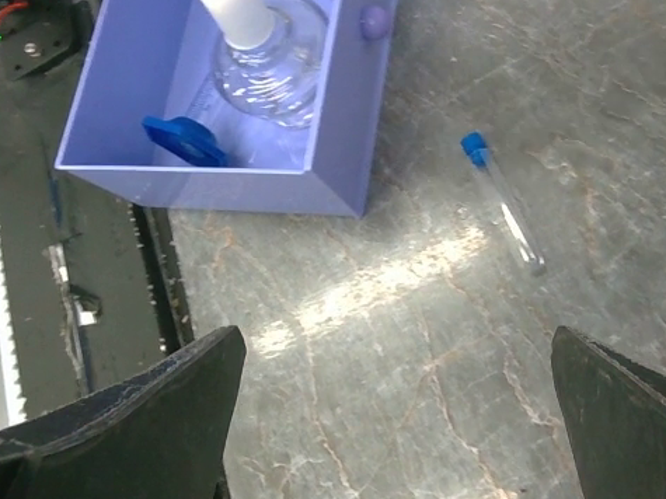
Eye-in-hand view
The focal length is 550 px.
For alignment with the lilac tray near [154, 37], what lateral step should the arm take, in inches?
left: 6.7
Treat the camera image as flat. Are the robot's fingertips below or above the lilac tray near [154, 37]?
below
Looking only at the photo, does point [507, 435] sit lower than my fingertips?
yes
